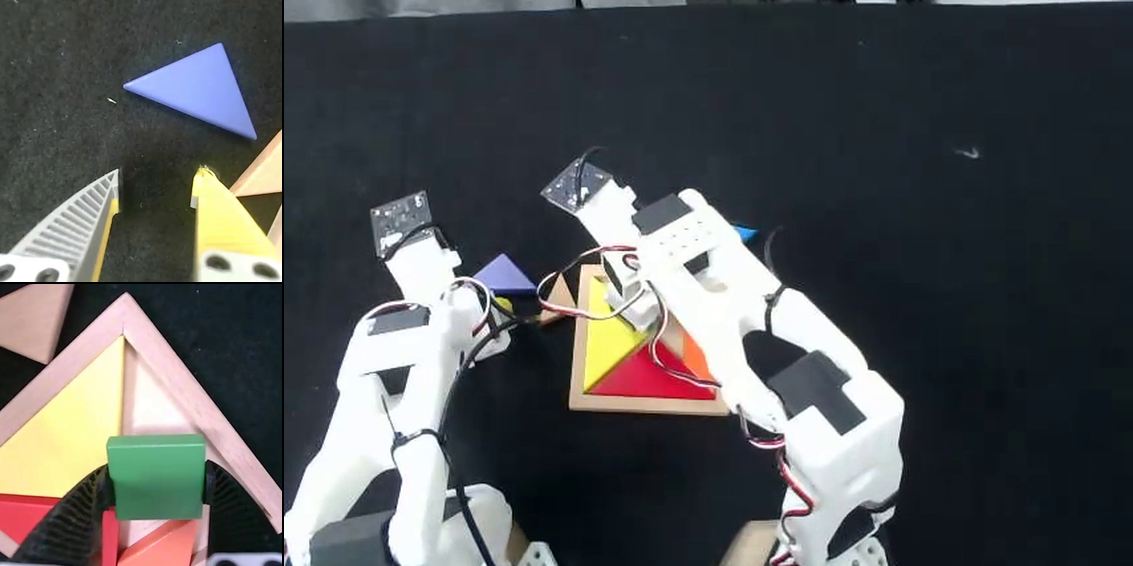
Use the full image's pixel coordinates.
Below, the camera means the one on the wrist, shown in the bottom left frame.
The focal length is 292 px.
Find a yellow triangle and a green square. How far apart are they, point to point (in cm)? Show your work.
Yellow triangle: pixel (66, 439), depth ~ 12.3 cm
Green square: pixel (156, 454), depth ~ 11.1 cm
Gap across the image ~ 3.8 cm
Depth gap = 12.3 - 11.1 = 1.2 cm
Total distance = sqrt(gap across the image**2 + depth gap**2) = sqrt(3.8**2 + 1.2**2) = 4.0 cm
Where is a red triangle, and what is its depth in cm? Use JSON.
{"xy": [0, 512], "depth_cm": 13.3}
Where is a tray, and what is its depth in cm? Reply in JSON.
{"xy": [217, 435], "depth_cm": 12.4}
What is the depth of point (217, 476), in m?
0.116
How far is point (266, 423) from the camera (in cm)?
12.5
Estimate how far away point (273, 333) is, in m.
0.111
